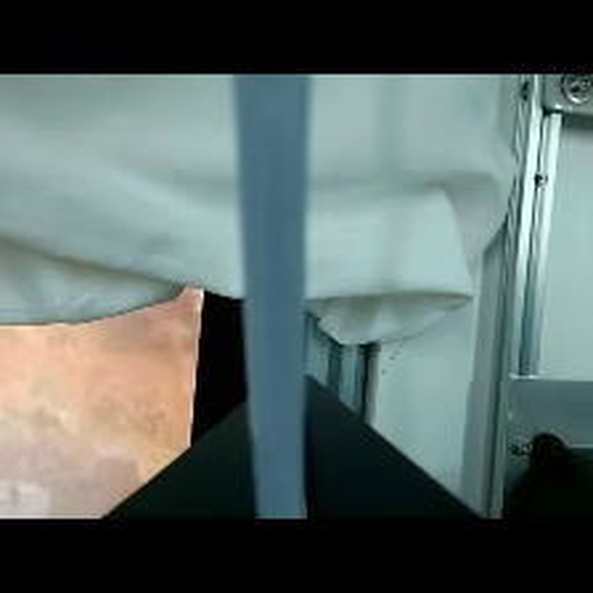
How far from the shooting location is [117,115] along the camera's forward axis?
1.039 ft

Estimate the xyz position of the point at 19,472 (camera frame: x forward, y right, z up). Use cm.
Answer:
(33.2, -13.4, -8.7)

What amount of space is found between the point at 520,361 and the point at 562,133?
0.140 meters

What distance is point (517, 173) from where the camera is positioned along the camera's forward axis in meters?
0.380

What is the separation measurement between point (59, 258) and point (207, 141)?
0.097 metres

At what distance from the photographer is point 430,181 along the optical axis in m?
0.349

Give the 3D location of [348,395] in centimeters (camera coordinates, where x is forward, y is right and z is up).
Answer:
(37.0, 4.2, -5.2)

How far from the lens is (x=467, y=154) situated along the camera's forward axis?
344 millimetres

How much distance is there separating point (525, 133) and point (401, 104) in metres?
0.083

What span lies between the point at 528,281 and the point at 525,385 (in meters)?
0.062

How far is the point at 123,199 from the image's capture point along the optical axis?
0.317 meters

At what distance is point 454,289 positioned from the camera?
1.107ft

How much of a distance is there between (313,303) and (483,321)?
0.106 meters

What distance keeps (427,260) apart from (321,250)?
0.187ft

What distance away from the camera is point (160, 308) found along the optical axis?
34.7cm

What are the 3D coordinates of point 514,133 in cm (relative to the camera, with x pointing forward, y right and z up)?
(38.0, 14.2, 10.3)

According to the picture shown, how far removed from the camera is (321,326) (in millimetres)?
359

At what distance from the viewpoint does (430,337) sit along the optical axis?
37.5 centimetres
